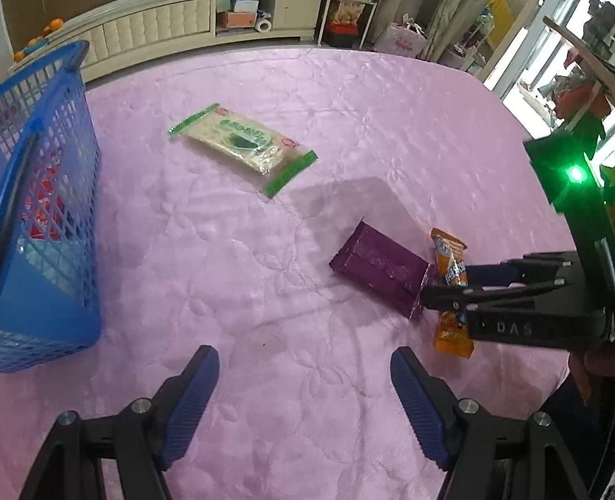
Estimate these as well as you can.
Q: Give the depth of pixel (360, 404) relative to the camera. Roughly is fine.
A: 17 centimeters
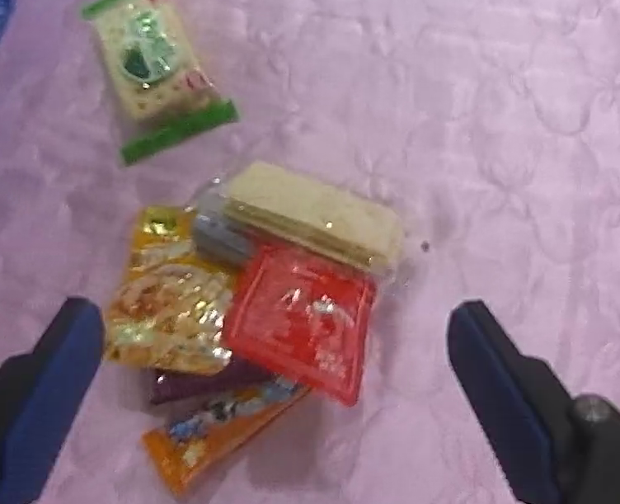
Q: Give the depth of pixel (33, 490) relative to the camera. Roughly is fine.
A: 7 centimeters
